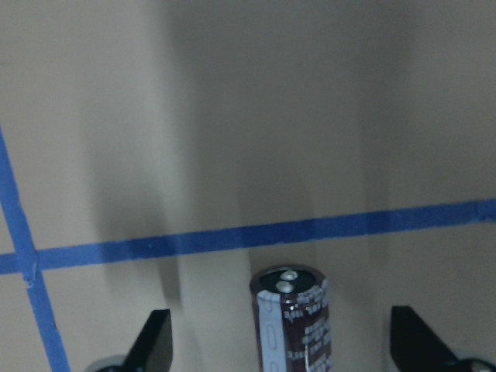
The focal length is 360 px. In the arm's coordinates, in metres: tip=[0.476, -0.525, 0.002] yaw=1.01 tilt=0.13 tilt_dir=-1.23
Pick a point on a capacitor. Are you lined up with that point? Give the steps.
Capacitor: pixel (293, 322)
Spot straight below the gripper: (277, 315)
Offset right in the picture: about 0.007 m
Offset up in the picture: about -0.002 m
Picture right, in the arm's axes = (cos(yaw), sin(yaw)) = (cos(1.01), sin(1.01)) = (0.532, 0.847)
Picture up, in the arm's axes = (-sin(yaw), cos(yaw)) = (-0.847, 0.532)
Move = offset right * picture right + offset up * picture up = 0.007 * (0.532, 0.847) + (-0.002) * (-0.847, 0.532) = (0.005, 0.005) m
New position = tip + move = (0.476, -0.525) + (0.005, 0.005) = (0.481, -0.520) m
Distance to move = sqrt(0.005^2 + 0.005^2) = 0.007 m
Lined up (within 0.02 m)? 0.007 < 0.02, so yes
